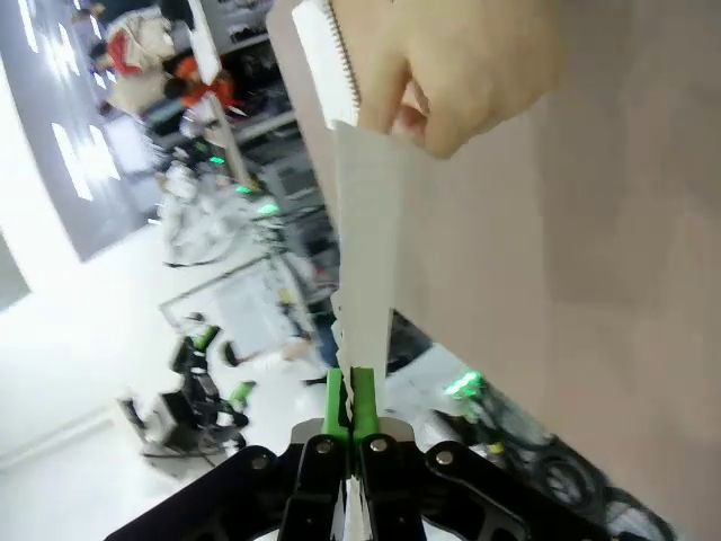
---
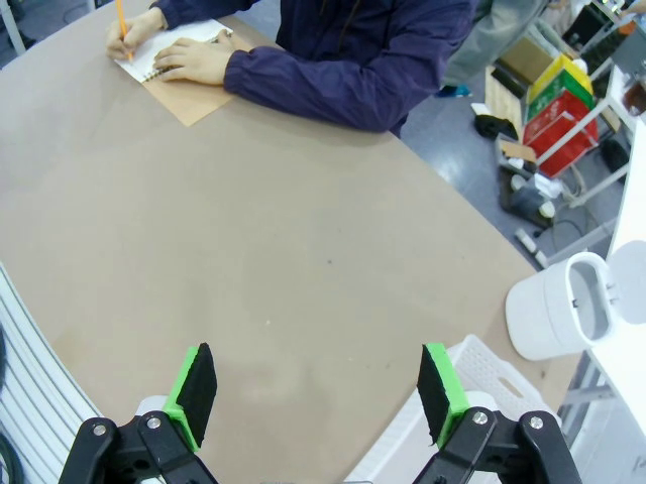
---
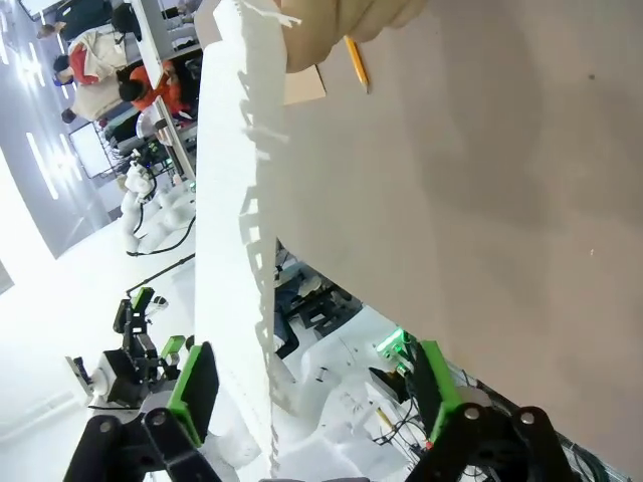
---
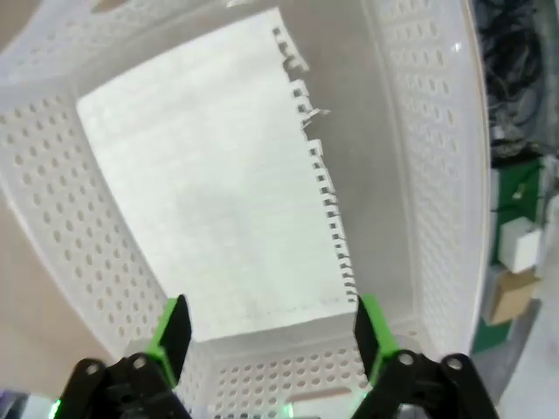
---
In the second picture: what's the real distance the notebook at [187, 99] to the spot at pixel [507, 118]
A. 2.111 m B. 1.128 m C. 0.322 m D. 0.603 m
A
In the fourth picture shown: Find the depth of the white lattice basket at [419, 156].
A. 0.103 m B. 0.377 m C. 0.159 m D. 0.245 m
C
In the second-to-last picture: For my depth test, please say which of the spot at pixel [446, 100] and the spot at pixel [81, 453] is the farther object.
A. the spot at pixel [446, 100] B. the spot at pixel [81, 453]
A
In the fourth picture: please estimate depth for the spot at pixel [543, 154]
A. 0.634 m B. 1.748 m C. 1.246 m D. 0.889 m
D
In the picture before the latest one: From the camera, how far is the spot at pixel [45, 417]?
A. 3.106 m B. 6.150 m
A
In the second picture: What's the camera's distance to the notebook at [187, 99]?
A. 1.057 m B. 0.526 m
B
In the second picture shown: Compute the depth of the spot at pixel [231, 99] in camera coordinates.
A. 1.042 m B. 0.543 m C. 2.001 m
B
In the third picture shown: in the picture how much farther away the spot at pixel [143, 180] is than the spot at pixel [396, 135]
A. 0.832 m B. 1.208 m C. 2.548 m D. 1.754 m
D
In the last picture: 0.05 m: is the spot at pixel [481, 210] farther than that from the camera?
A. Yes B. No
A
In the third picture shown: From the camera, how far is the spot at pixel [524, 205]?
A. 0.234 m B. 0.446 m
A
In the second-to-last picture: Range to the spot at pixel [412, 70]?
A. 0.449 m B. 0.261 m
B
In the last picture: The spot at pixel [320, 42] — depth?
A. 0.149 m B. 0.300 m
A
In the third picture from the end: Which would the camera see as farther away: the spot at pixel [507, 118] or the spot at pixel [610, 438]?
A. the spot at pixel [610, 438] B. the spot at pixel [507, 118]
B
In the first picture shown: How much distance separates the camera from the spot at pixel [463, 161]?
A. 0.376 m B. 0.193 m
A
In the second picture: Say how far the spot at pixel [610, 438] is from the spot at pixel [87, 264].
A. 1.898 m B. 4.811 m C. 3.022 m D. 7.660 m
A
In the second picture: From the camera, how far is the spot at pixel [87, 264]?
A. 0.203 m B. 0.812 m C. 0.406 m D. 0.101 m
C
